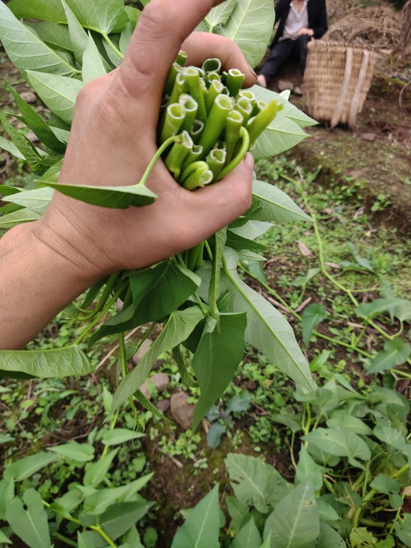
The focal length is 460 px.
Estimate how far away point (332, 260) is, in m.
0.85
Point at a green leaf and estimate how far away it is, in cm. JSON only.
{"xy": [267, 327], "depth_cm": 36.3}
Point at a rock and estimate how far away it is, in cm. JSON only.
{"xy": [182, 410], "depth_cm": 61.8}
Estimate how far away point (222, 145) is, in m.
0.29
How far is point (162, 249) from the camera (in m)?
0.29
